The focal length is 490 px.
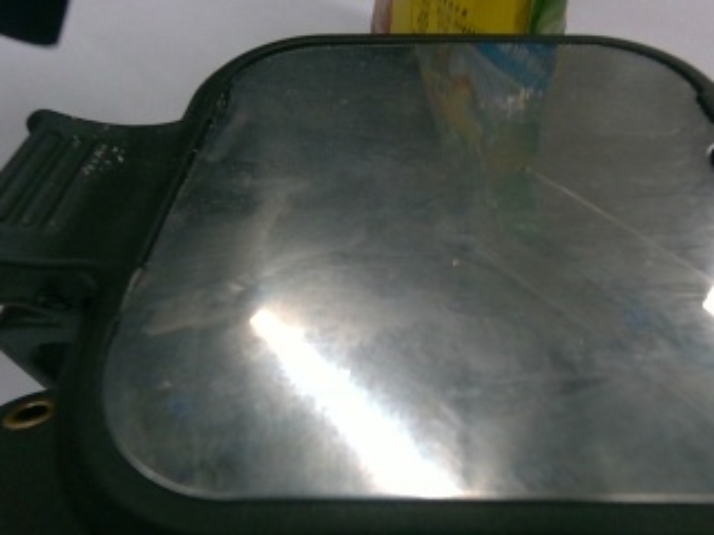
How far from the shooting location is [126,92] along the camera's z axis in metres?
0.233

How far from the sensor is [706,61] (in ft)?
0.686

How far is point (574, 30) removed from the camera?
0.234 m

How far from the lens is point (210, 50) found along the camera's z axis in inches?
9.94

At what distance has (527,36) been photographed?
138 mm

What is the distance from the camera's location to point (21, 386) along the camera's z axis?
148 mm

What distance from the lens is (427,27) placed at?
0.565 feet
